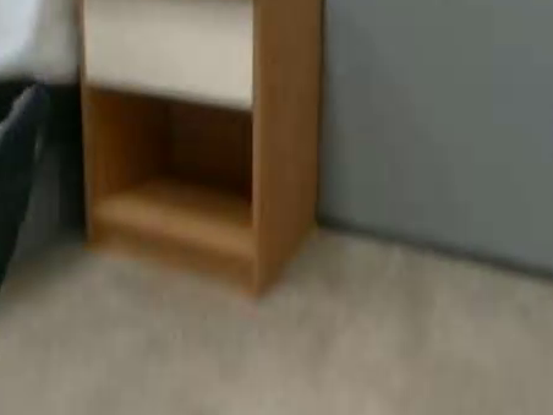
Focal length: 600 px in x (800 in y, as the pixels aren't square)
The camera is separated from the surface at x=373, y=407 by 0.84 meters.
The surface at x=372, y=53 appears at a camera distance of 1.17 meters.
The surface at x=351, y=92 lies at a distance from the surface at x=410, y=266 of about 0.28 meters.
